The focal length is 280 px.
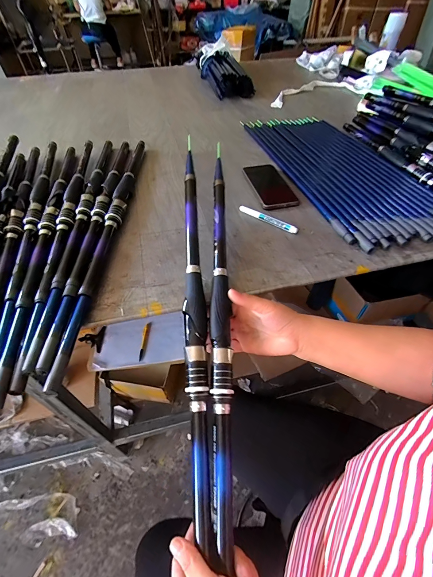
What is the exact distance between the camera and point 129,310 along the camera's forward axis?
0.387m

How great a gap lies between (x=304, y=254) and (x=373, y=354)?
18.0cm

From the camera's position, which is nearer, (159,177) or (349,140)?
(159,177)

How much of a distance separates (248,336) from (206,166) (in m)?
0.431

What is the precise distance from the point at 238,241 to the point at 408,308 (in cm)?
82.1

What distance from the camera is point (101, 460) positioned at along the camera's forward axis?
952 mm

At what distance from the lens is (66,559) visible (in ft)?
2.629

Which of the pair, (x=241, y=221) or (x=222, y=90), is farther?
(x=222, y=90)

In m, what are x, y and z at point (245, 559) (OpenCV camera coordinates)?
(0.029, 0.268, 0.274)

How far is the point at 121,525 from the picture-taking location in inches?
33.41

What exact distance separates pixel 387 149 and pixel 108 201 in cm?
67.3

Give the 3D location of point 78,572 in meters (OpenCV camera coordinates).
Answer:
(-0.389, 0.801, 0.785)

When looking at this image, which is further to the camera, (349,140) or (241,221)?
(349,140)

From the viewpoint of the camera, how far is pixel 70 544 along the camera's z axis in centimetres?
82.0

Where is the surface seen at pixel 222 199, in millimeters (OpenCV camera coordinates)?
(9, -143, 445)

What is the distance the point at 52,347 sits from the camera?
329mm

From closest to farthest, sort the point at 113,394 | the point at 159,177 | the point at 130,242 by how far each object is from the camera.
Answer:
the point at 130,242, the point at 159,177, the point at 113,394

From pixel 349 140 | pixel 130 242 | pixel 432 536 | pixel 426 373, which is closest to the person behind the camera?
pixel 432 536

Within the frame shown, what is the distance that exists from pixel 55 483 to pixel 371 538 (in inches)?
42.06

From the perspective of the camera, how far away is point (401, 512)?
209 mm

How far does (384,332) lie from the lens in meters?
0.369

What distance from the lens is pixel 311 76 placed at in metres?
1.417

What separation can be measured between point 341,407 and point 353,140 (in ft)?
2.975
